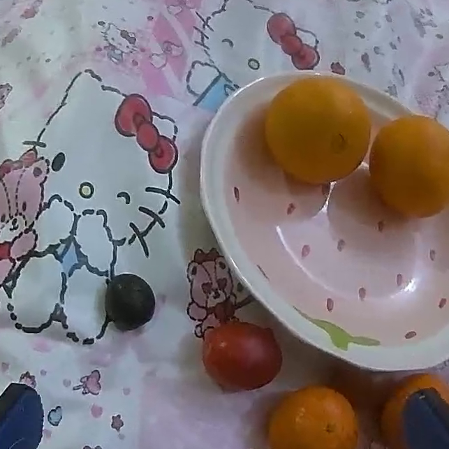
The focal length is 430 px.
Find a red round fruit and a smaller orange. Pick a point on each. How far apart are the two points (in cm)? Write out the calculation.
Red round fruit: at (239, 353), depth ≈ 18.6 cm
Smaller orange: at (313, 425), depth ≈ 17.6 cm
Offset across the image ≈ 4.5 cm
Depth offset = 18.6 − 17.6 = 1.0 cm
Total distance = √(offset across the image² + depth offset²) = √(4.5² + 1.0²) = 4.6 cm
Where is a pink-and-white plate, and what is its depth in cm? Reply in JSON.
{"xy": [371, 287], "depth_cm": 24.0}
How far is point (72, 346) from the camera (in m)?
0.18
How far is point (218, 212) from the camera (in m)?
0.20
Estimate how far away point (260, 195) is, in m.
0.24
